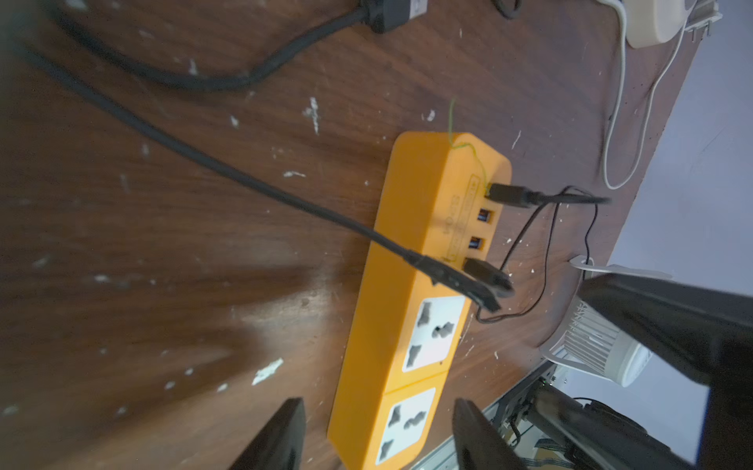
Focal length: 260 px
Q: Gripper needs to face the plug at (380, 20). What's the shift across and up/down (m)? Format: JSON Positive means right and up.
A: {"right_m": 0.001, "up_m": 0.114}
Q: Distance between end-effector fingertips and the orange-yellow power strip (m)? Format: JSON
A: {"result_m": 0.068}
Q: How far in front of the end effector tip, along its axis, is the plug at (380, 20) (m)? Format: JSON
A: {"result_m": 0.055}
